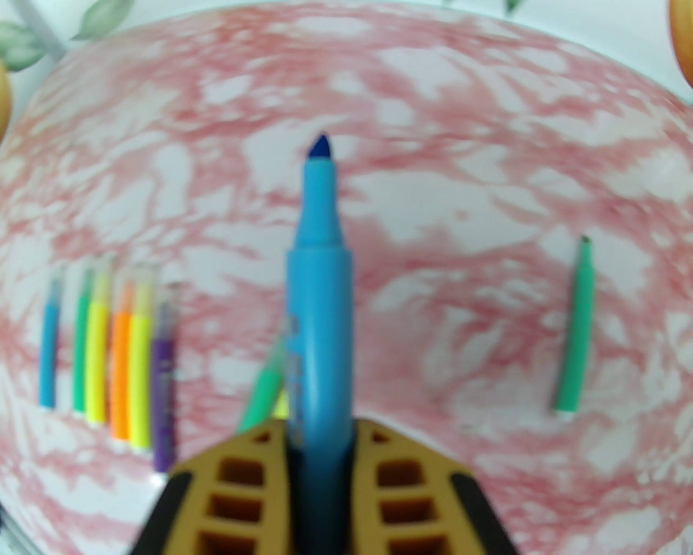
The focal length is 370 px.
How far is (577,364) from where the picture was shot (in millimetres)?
166

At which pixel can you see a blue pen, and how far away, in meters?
(319, 303), 0.076 meters

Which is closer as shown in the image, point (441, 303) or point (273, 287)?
point (441, 303)

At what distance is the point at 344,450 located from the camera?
0.072m

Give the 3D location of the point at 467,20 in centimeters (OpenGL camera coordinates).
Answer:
(15.4, 26.0, -29.8)

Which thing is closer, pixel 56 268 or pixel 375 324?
pixel 375 324

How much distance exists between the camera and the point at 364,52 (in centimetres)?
29.4

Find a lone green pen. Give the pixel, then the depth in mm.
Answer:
(574,325), 178 mm

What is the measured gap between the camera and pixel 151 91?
1.083ft

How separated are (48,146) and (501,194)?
515 millimetres

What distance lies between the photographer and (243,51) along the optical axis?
32.4 centimetres

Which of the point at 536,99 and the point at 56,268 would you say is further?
the point at 56,268

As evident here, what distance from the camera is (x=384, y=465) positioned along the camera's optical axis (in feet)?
0.227

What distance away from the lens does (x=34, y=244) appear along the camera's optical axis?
0.947 ft

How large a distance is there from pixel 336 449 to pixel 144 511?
22.4 cm

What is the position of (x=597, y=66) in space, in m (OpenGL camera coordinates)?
(0.304, 0.217, -0.257)

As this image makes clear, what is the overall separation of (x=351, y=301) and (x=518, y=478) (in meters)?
0.183

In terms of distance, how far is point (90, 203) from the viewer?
0.287 meters

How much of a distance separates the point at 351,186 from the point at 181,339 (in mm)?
155
